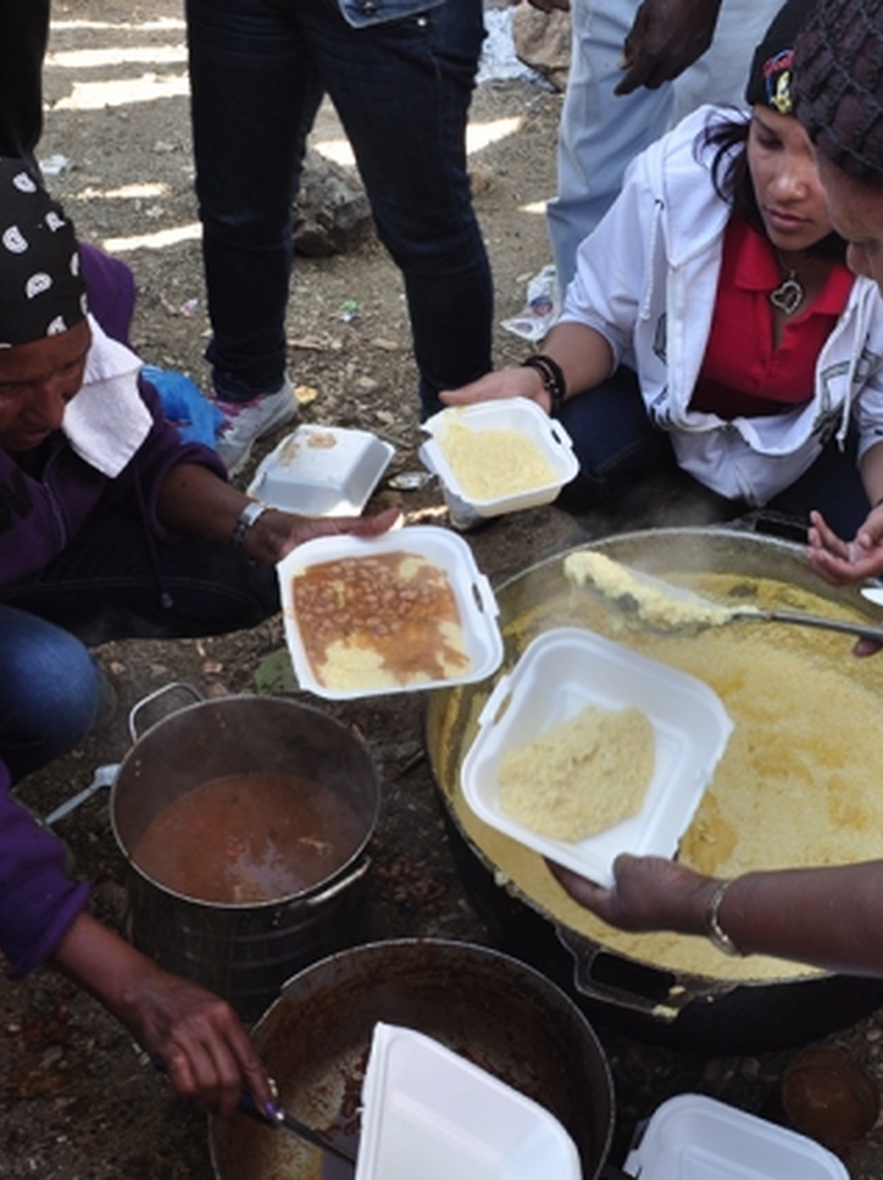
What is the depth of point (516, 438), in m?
3.00
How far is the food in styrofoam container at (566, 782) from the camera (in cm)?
246.9
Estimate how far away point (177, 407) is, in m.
3.42
